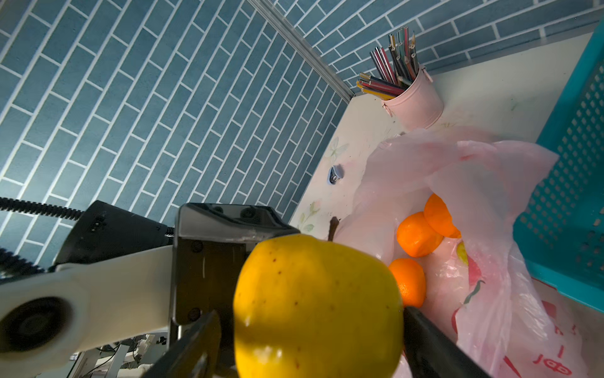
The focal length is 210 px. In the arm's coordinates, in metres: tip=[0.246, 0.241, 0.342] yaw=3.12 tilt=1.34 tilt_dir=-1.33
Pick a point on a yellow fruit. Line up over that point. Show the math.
Yellow fruit: at (317, 307)
Spot straight below the gripper: (505, 374)
Error right in the image ≈ 0.020 m (measured parallel to the ground, though from here the point appears left of the landing spot)
Error up in the image ≈ -0.002 m
Image right, in the arm's axes = (cos(yaw), sin(yaw)) = (cos(3.12), sin(3.12)) = (-1.000, 0.022)
Image up, in the arm's axes = (-sin(yaw), cos(yaw)) = (-0.022, -1.000)
Move = error right * image right + error up * image up = 0.020 * (-1.000, 0.022) + (-0.002) * (-0.022, -1.000) = (-0.020, 0.002) m
Target = tip + move = (0.246, 0.241) + (-0.020, 0.002) = (0.226, 0.243) m
Distance to move = sqrt((-0.020)^2 + 0.002^2) = 0.02010 m
Lined up to begin with (within 0.02 m)? 0.02010 >= 0.02, so no
